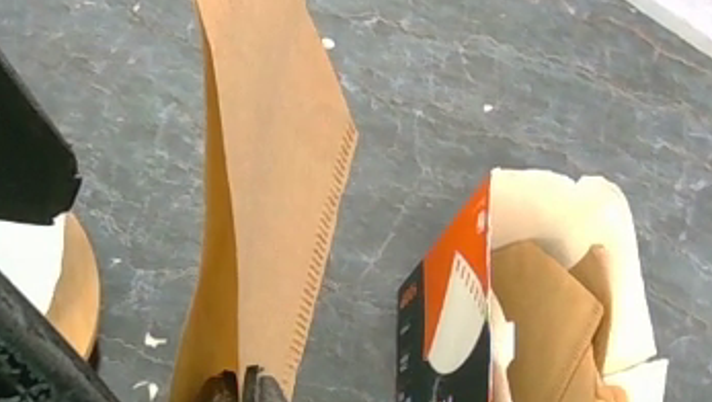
Question: Tell me the distance between the camera and the surface at (491,210). No need to be exact.
Answer: 37 cm.

Question: 20 cm: is the surface at (40,78) farther than that from the camera? Yes or no?
Answer: Yes.

Question: depth check: the surface at (460,142) vs the surface at (487,337), which is farther
Answer: The surface at (460,142).

